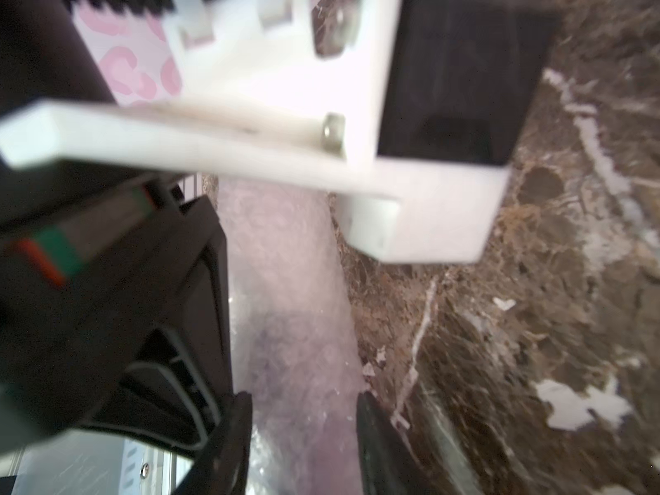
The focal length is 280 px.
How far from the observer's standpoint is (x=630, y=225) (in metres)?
0.11

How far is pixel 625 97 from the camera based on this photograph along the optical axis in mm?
127

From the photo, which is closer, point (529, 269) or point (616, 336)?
point (616, 336)

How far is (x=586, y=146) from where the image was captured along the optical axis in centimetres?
12.8

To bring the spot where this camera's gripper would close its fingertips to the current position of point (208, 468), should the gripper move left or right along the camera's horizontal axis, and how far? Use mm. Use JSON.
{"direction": "left", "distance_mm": 18}

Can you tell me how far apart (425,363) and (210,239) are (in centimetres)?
10.7

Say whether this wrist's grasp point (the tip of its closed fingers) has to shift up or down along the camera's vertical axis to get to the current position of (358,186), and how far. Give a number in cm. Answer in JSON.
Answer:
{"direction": "up", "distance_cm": 6.1}

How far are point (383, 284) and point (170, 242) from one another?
0.390 ft

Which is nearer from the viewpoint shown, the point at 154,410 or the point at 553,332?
the point at 154,410

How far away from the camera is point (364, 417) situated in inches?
3.28

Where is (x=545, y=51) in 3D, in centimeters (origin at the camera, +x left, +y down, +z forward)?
(-3.6, -3.0, 5.0)

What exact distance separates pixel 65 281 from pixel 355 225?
0.170 ft

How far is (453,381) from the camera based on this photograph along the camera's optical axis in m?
0.12

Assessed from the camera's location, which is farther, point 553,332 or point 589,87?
point 589,87

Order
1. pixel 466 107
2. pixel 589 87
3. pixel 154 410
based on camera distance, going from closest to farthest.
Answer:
1. pixel 466 107
2. pixel 154 410
3. pixel 589 87

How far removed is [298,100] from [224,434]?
7.9cm

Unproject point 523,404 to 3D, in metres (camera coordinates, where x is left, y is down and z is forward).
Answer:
(-0.070, 0.054, 0.109)

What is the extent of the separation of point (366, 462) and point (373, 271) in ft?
0.31

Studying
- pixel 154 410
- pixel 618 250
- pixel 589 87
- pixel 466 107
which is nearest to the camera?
pixel 466 107

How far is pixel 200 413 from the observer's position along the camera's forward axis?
0.08 m

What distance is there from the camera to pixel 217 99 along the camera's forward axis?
0.178 feet

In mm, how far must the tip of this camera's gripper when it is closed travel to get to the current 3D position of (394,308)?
72

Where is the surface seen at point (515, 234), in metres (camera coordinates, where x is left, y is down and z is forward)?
(-0.080, -0.005, 0.131)

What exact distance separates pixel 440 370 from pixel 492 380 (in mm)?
19

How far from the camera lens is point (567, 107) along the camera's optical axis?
0.14 m

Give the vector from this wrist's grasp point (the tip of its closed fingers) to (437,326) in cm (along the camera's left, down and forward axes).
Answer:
(-5.8, -1.7, 4.0)

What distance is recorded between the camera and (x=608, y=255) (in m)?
0.11
